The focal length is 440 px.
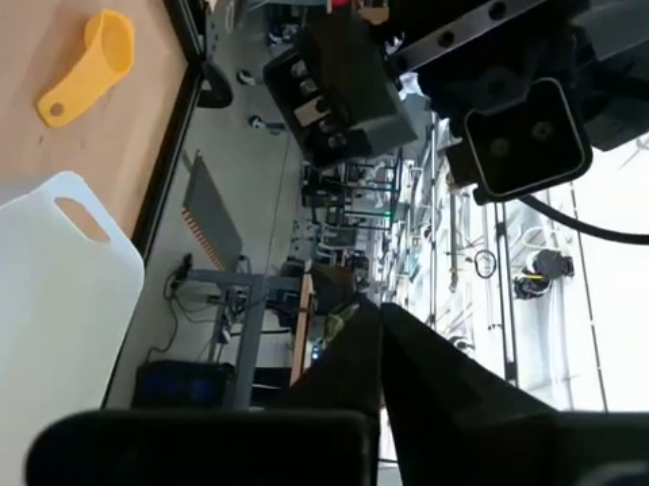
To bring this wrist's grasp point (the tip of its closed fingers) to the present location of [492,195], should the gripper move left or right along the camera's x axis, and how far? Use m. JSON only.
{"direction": "right", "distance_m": 0.068}

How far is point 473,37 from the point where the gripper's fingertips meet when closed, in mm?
126

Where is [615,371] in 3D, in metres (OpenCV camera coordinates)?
(1.940, 0.859, 2.850)

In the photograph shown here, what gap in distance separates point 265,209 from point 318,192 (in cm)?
59.5

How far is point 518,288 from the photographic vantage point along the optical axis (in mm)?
3804

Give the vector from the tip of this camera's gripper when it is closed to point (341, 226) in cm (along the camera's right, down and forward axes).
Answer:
(16.9, -19.9, 458.2)

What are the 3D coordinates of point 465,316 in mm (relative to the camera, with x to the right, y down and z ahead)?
(1375, 717, 4236)

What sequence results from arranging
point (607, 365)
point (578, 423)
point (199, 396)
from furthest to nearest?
point (607, 365)
point (199, 396)
point (578, 423)

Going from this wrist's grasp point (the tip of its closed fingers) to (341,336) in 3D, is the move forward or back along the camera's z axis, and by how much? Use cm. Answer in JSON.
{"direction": "back", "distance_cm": 2.4}

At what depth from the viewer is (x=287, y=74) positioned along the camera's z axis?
199 mm

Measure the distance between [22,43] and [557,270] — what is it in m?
3.880

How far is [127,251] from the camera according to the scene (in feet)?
1.106

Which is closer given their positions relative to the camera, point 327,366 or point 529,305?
point 327,366

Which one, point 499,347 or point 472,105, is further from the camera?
point 499,347

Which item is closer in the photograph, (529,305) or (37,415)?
(37,415)

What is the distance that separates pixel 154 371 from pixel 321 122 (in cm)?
236.4

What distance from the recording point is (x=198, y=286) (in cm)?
297.2

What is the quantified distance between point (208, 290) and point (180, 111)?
2653mm

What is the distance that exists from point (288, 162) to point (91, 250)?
5173mm

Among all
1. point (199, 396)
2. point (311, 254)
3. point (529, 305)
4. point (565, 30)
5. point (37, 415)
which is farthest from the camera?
point (311, 254)

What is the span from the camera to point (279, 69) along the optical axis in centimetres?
19.9

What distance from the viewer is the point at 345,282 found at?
295.5 centimetres

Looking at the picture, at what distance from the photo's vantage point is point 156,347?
2450 millimetres

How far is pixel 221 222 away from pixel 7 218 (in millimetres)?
3132

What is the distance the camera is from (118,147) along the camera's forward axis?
0.444 metres

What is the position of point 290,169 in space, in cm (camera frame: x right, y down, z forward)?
(-39.9, -85.6, 513.3)

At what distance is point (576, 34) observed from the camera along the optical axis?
17.5 cm
